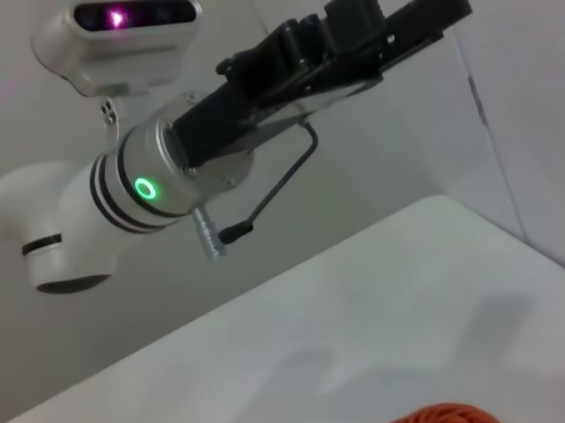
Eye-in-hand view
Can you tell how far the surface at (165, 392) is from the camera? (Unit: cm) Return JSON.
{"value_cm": 68.6}
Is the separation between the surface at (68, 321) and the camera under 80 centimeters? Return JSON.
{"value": false}
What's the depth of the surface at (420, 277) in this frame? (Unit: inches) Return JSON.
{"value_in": 26.3}
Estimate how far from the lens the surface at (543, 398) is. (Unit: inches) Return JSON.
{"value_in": 19.4}
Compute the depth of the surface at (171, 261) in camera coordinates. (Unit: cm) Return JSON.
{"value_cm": 103.7}
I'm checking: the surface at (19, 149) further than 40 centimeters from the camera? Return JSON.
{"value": true}
